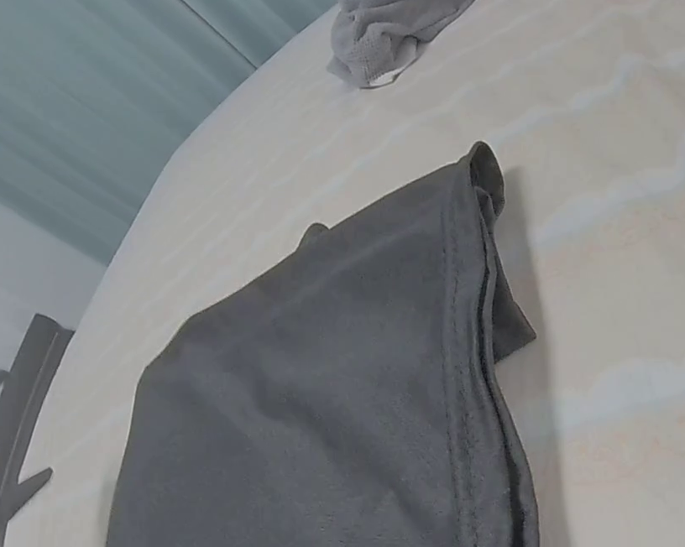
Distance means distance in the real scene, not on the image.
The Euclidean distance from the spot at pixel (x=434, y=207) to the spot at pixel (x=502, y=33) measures 21.8 cm.
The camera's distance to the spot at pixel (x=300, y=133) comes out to 48.4 cm.
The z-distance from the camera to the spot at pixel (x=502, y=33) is 30.9 cm.
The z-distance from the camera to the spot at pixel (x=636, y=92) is 17.1 cm.
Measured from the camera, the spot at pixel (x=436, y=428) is 12.3 cm away.
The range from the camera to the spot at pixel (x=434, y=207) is 17.8 cm.
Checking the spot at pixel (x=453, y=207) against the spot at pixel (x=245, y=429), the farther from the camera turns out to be the spot at pixel (x=245, y=429).
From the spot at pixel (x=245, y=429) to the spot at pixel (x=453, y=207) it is 13.3 cm.
